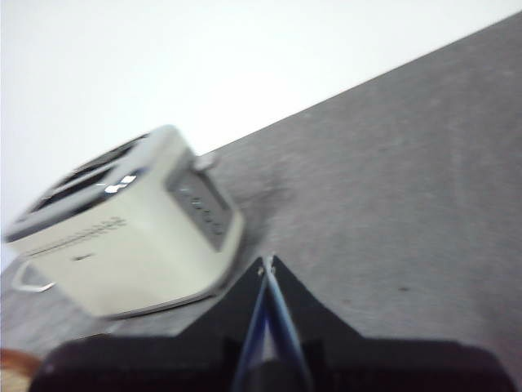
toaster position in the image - (123, 236)
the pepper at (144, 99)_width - Not in frame
